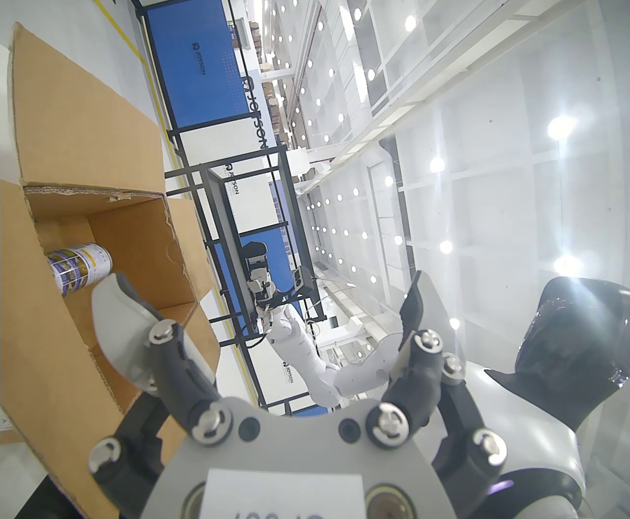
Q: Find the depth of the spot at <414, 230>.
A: around 528.7 cm
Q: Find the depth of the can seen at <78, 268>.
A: around 31.0 cm
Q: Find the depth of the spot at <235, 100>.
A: around 272.3 cm
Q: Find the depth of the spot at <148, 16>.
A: around 239.4 cm
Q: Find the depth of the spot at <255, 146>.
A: around 288.2 cm
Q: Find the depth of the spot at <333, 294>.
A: around 713.3 cm
